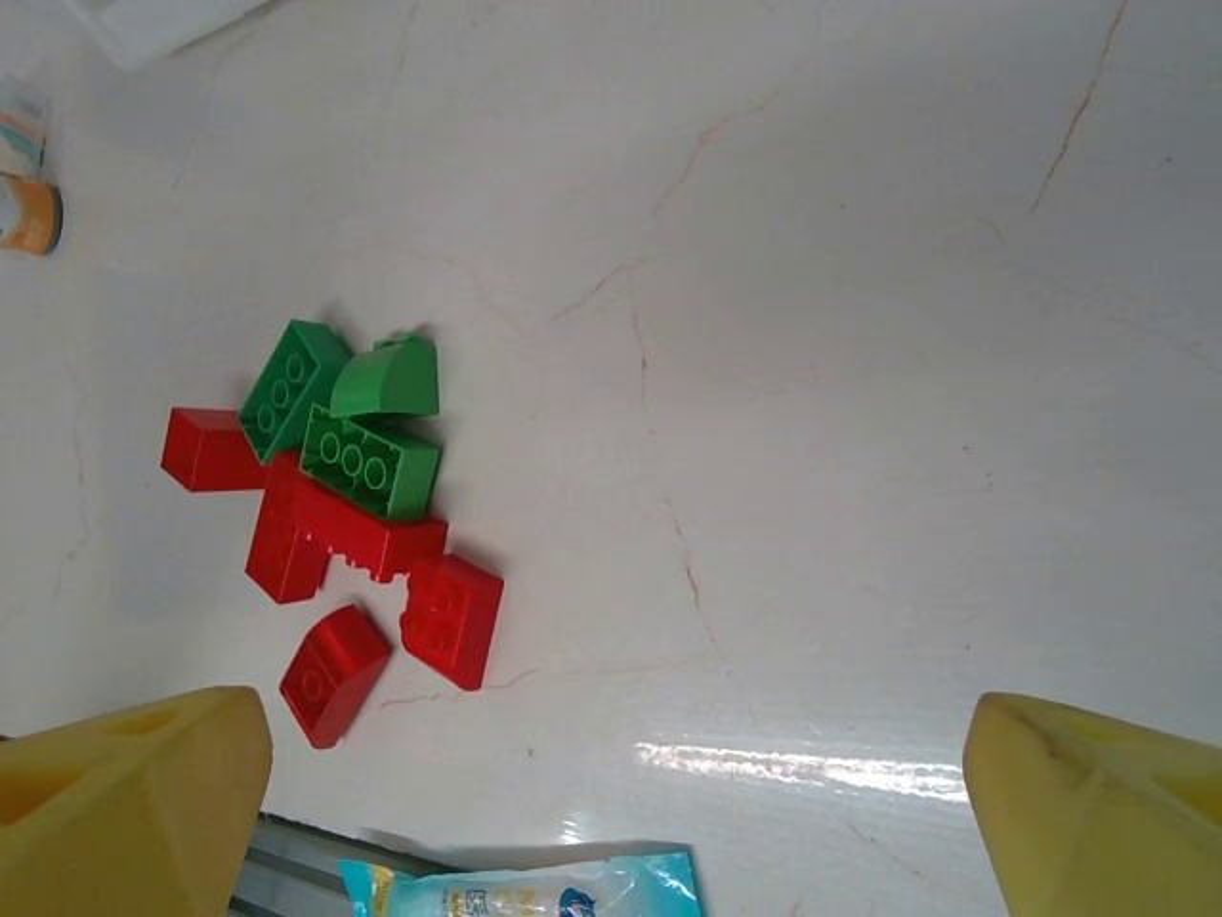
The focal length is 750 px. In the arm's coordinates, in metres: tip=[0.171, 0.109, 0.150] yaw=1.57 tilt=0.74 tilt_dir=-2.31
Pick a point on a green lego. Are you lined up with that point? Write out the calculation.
Green lego: pixel (388, 381)
Spot straight below the gripper: (893, 582)
Error right in the image ≈ -0.185 m
Error up in the image ≈ 0.064 m
Image right, in the arm's axes = (cos(yaw), sin(yaw)) = (cos(1.57), sin(1.57)) = (0.001, 1.000)
Image up, in the arm's axes = (-sin(yaw), cos(yaw)) = (-1.000, 0.001)
Move = error right × image right + error up × image up = -0.185 × (0.001, 1.000) + 0.064 × (-1.000, 0.001) = (-0.064, -0.185) m
Target = tip + move = (0.171, 0.109) + (-0.064, -0.185) = (0.107, -0.076) m
Distance to move = √((-0.064)² + (-0.185)²) = 0.196 m
Lined up (within 0.02 m)? 0.196 ≥ 0.02, so no
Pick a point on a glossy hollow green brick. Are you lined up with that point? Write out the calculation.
Glossy hollow green brick: pixel (308, 362)
Spot straight below the gripper: (893, 582)
Error right in the image ≈ -0.244 m
Error up in the image ≈ 0.076 m
Image right, in the arm's axes = (cos(yaw), sin(yaw)) = (cos(1.57), sin(1.57)) = (0.001, 1.000)
Image up, in the arm's axes = (-sin(yaw), cos(yaw)) = (-1.000, 0.001)
Move = error right × image right + error up × image up = -0.244 × (0.001, 1.000) + 0.076 × (-1.000, 0.001) = (-0.076, -0.244) m
Target = tip + move = (0.171, 0.109) + (-0.076, -0.244) = (0.095, -0.135) m
Distance to move = √((-0.076)² + (-0.244)²) = 0.256 m
Lined up (within 0.02 m)? 0.256 ≥ 0.02, so no
